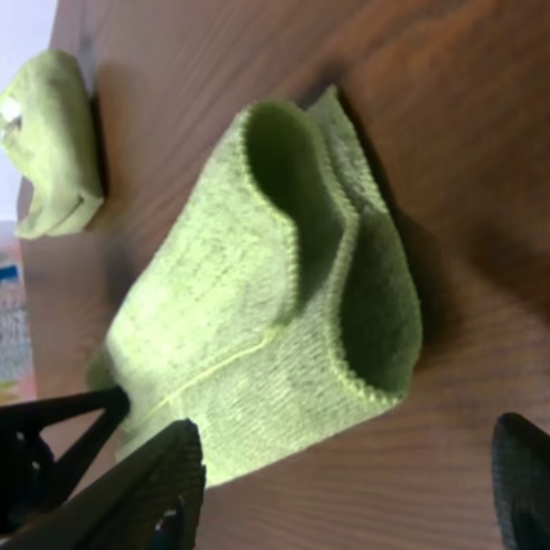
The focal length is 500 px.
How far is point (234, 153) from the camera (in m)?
0.140
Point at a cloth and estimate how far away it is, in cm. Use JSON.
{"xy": [275, 260], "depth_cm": 14.9}
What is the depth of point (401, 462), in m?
0.146
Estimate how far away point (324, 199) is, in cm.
14.6
